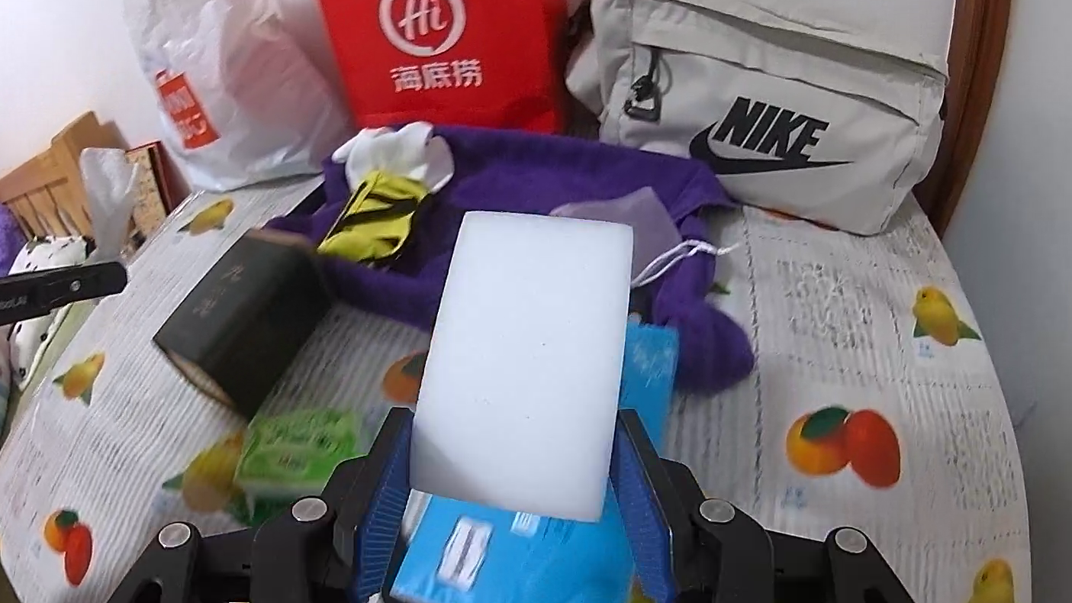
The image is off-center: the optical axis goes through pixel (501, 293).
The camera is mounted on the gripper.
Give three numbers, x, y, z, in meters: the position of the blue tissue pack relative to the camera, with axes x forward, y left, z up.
(0.148, -0.014, -0.102)
